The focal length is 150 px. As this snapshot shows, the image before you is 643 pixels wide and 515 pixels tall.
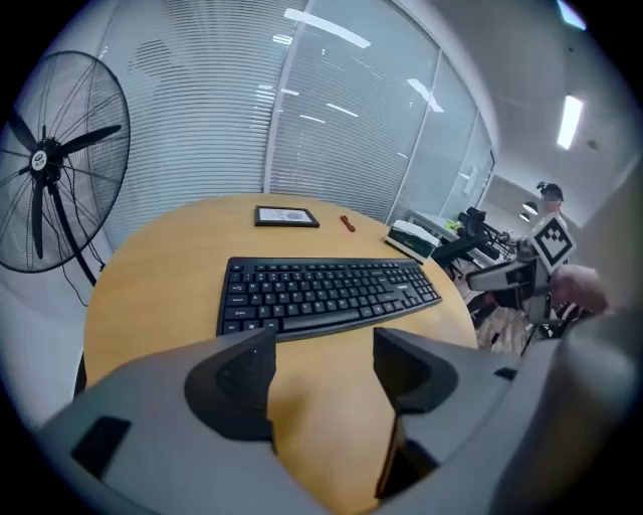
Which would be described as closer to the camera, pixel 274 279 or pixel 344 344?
pixel 344 344

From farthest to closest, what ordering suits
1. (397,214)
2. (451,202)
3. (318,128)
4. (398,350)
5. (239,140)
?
1. (451,202)
2. (397,214)
3. (318,128)
4. (239,140)
5. (398,350)

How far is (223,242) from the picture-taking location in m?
0.320

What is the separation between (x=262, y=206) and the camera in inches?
20.48

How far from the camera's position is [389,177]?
1.072m

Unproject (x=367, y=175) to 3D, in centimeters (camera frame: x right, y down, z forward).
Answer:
(31.9, -58.5, 99.1)

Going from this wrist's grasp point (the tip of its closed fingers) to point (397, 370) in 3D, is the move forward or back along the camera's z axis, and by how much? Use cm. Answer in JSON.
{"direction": "back", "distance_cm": 5.0}

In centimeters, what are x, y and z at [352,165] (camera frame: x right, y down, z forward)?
(19.4, -60.4, 90.5)

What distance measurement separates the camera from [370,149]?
0.871 meters

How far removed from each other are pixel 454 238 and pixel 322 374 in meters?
1.399

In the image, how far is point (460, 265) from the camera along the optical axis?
196.4 cm

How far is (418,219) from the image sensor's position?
1.333 m

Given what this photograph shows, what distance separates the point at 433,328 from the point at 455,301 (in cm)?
17.1

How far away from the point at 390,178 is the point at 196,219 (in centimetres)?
127.2

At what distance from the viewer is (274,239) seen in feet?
1.240

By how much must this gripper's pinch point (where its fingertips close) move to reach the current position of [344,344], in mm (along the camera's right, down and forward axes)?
(21, 66, 78)

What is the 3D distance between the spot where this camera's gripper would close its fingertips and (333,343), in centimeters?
9.9

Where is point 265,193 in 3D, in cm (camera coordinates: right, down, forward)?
(-32.3, -35.9, 79.4)

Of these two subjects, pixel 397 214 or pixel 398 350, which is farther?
pixel 397 214

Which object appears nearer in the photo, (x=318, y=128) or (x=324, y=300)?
(x=324, y=300)

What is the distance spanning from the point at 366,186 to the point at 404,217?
660 mm

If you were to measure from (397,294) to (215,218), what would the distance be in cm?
52.8

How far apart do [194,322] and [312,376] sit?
171 mm

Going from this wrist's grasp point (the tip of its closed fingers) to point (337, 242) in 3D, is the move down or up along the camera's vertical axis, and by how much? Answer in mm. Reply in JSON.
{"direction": "up", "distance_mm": 94}

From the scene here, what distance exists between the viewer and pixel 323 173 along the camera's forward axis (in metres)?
0.868

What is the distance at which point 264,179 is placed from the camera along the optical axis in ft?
2.458

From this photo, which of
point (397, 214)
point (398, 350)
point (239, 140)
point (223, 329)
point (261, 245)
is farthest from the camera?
point (397, 214)
